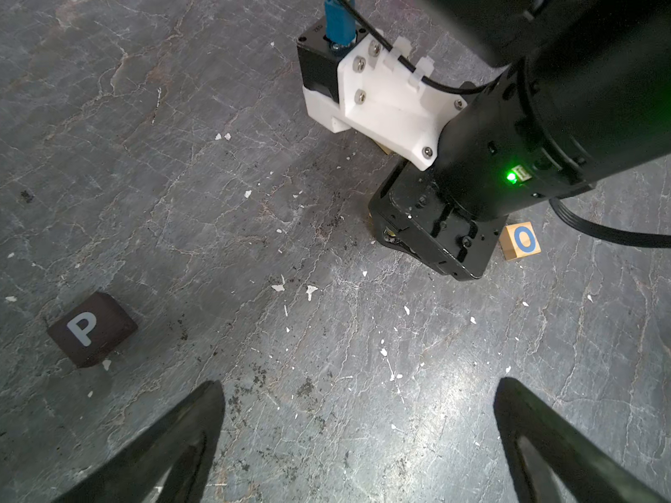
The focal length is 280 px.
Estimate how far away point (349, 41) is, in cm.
14.8
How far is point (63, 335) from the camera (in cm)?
16.4
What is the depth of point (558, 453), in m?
0.067
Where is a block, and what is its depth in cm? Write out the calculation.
Pixel: (96, 325)
Edge pixels: (74, 308), (110, 350)
Size in pixels = sqrt((110 - 74)^2 + (350 - 308)^2) = 55 px
Physical size ≈ 3.2 cm
Depth = focal length * physical size / size in pixels = 280 * 3.2 / 55 = 16.3 cm
